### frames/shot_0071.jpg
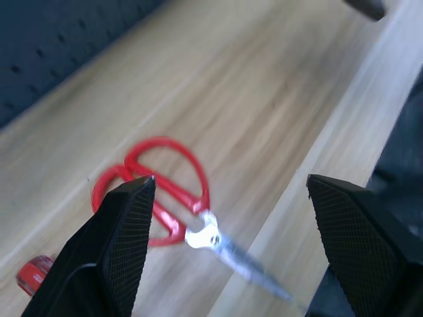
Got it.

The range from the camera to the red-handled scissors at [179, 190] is 8.3 in.
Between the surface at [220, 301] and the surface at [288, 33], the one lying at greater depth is the surface at [288, 33].
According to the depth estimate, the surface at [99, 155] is 8.9 in from the camera.
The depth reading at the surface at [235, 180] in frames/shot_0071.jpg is 8.7 in.
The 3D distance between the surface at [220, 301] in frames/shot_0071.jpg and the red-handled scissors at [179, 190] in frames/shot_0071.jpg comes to 3.5 in.
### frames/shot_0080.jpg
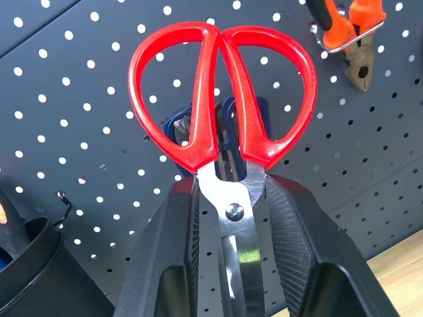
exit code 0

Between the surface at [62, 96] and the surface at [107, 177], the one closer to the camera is the surface at [62, 96].
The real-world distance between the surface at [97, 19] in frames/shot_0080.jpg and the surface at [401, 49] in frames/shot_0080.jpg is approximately 9.3 in.
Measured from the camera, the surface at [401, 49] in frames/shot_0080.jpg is 8.3 in away.
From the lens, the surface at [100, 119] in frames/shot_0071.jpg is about 9.5 in away.
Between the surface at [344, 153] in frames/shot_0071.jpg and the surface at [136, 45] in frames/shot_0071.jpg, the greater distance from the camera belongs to the surface at [136, 45] in frames/shot_0071.jpg.
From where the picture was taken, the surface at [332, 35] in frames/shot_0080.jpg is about 7.3 in away.
